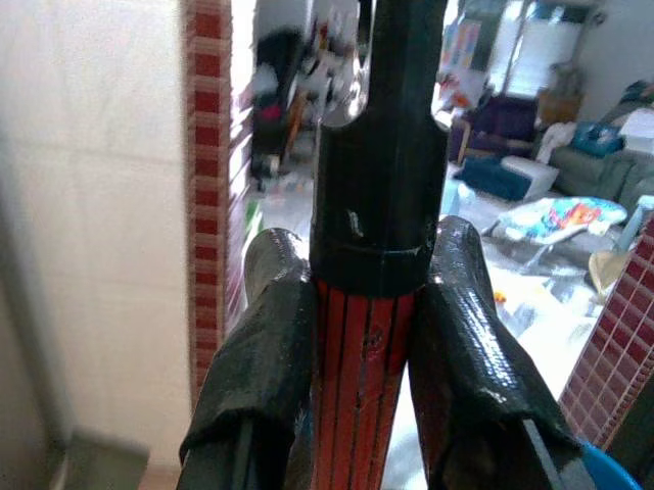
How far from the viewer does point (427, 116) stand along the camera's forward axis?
0.063 metres

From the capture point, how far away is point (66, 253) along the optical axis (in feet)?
2.424

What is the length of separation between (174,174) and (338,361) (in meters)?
0.644

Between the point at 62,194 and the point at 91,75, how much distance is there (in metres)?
0.206

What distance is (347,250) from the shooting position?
69mm

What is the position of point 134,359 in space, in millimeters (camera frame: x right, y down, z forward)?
(-391, 234, 833)

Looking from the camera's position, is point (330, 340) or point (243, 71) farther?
point (243, 71)

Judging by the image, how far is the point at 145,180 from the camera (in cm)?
66.9

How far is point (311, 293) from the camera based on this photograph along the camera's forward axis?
77 mm

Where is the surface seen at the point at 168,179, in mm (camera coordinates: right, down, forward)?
(-258, -102, 667)

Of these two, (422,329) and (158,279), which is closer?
(422,329)

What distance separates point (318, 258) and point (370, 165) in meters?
0.020

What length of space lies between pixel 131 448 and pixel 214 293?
46.9cm

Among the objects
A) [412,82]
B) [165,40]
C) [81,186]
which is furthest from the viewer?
[81,186]

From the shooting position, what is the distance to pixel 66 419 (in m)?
0.880

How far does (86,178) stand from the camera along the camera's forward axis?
672 millimetres

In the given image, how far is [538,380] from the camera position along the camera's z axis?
0.198 feet

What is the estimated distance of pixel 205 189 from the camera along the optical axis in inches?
26.35

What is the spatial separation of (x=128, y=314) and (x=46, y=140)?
33.3 centimetres

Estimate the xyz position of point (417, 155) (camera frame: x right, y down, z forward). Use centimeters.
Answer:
(1.3, -1.3, 6.3)

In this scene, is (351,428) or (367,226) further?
(351,428)

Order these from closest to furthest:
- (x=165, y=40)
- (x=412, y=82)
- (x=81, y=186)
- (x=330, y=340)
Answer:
(x=412, y=82)
(x=330, y=340)
(x=165, y=40)
(x=81, y=186)

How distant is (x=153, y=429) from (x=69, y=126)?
643 mm
